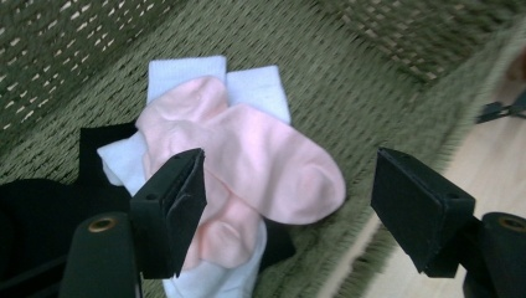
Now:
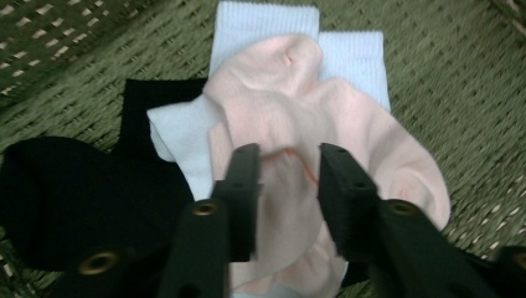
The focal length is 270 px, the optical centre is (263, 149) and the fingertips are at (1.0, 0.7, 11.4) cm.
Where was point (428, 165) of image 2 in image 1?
[325, 159]
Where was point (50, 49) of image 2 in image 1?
[18, 114]
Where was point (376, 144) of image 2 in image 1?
[278, 149]
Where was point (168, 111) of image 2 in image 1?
[112, 146]
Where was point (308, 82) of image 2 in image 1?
[213, 110]
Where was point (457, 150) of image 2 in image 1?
[351, 145]
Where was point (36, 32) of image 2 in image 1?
[8, 103]
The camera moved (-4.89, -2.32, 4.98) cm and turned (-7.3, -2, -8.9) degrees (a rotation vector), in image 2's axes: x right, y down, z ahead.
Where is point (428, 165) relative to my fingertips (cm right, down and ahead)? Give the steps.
Match in image 1: (325, 159)
Lens distortion: small
Corrected for the turn = (325, 159) rotated by (7.3, 2, 8.9) degrees = (335, 135)
Shift in x = 335 − 428 = -93 px
Pixels from centre = 335 − 263 = 72 px
Depth = (focal length × move right − pixels from centre × move ahead) / shift = (270 × (-4.89) − 72 × 4.98) / (-93) = (-1320.3 − 358.56) / (-93) = -1678.86 / (-93) = 18.1 cm
Right of the camera = (x − centre x) × depth / focal length = (428 − 263) × 18.1 / 270 = 11.1 cm
Down from the camera = (y − centre y) × depth / focal length = (165 − 149) × 18.1 / 270 = 1.1 cm
From the fingertips = (right, down, depth) − fingertips = (11.1, 1.1, 18.1) − (1.0, 0.7, 11.4) = (10.1, 0.4, 6.7) cm
Between the fingers? no
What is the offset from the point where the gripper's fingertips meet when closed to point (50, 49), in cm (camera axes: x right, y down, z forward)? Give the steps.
Match in image 1: (18, 114)
Lens distortion: small, but the parallax is too slight for a reliable depth
Depth by eye ≈ 16.7 cm
Right of the camera ≈ -13.3 cm
Down from the camera ≈ -6.3 cm
From the fingertips = (right, down, depth) − fingertips = (-13.3, -6.3, 16.7) − (1.0, 0.7, 11.4) = (-14.3, -7.0, 5.3) cm
Between the fingers? no
